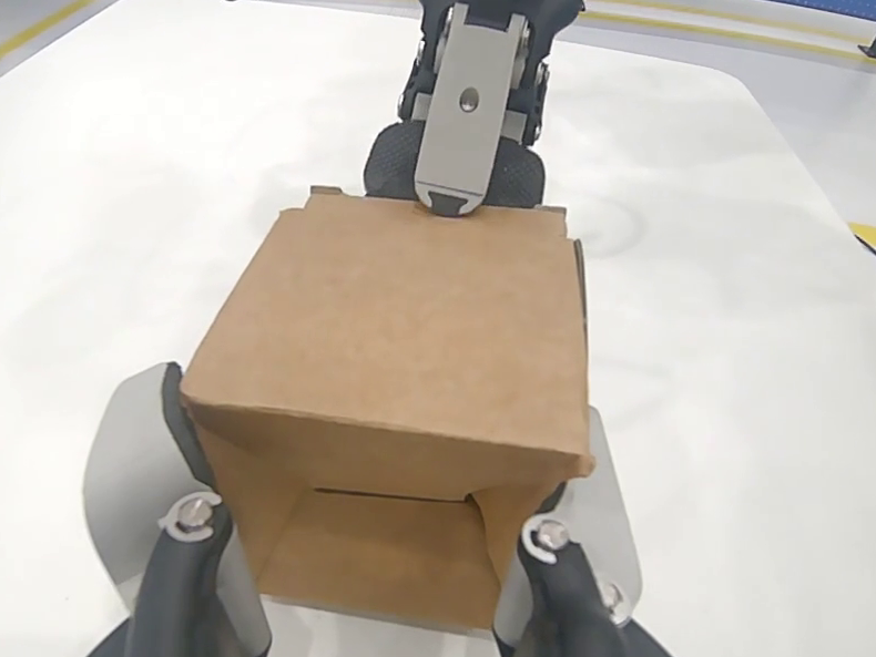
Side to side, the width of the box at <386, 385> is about 2.9 in.
